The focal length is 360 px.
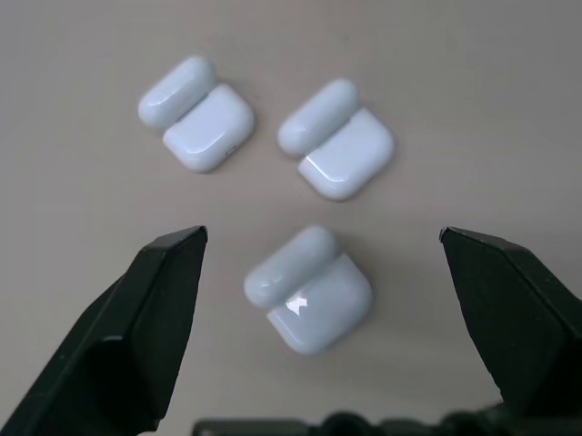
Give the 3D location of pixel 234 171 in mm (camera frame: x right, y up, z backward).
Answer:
(-29, 25, -184)

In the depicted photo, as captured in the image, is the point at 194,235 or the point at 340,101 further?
the point at 340,101

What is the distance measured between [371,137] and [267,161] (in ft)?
0.174

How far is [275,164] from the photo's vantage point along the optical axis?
0.183 meters

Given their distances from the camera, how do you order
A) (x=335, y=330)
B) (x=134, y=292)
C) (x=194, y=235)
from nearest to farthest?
1. (x=134, y=292)
2. (x=194, y=235)
3. (x=335, y=330)

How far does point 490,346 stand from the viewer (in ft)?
0.252

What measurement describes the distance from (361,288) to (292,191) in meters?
0.059

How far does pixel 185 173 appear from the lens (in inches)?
7.35

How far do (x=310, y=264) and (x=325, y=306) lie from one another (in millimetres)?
20

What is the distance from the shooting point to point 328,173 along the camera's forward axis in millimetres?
165

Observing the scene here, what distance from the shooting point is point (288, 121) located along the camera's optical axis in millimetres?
162

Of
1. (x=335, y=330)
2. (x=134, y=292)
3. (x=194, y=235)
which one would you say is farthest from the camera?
(x=335, y=330)

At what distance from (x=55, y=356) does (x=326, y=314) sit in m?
0.110

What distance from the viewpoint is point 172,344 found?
0.073 meters

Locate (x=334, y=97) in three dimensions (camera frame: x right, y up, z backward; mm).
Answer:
(20, 56, -162)

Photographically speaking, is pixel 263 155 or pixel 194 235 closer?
pixel 194 235

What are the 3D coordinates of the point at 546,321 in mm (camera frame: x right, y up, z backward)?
(45, -18, -62)

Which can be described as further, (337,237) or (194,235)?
(337,237)

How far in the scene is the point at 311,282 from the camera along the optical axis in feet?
0.504

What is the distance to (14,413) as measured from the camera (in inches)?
2.01

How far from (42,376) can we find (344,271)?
11.6cm

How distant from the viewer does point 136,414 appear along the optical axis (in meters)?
0.066

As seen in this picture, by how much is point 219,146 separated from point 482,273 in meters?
0.133
